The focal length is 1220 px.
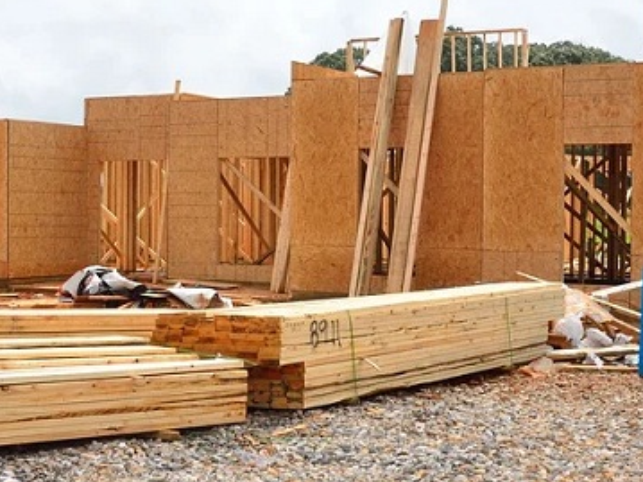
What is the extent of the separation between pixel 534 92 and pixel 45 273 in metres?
10.2

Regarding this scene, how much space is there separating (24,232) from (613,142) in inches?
430

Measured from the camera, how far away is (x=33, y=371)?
7883mm

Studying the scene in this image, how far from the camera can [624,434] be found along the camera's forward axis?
8551mm

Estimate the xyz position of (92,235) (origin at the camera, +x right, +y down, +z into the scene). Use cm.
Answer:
(-428, -10, 2282)

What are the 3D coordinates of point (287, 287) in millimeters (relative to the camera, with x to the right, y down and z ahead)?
(-516, 704, 18538)

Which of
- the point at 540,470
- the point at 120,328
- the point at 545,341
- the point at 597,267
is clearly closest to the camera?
the point at 540,470

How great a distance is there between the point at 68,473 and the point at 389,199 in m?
11.3

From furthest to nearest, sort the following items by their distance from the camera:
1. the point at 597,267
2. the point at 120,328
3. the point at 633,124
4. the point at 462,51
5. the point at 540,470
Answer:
the point at 462,51 > the point at 597,267 > the point at 633,124 > the point at 120,328 > the point at 540,470

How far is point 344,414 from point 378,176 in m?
7.59

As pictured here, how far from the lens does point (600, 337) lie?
41.8ft

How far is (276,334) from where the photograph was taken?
892cm

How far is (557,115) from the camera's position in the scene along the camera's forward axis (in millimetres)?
15514

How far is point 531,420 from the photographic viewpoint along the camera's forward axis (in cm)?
905

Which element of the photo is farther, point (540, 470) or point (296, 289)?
point (296, 289)

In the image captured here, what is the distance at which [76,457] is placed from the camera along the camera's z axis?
7.61m

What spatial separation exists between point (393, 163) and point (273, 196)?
4.55 meters

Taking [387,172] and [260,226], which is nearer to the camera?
[387,172]

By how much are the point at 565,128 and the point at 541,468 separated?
28.5ft

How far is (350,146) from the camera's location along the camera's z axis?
1713cm

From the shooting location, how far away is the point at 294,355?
901cm

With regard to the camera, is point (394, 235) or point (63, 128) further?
point (63, 128)

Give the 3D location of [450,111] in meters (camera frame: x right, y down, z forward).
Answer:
(1.72, -1.72, 16.30)
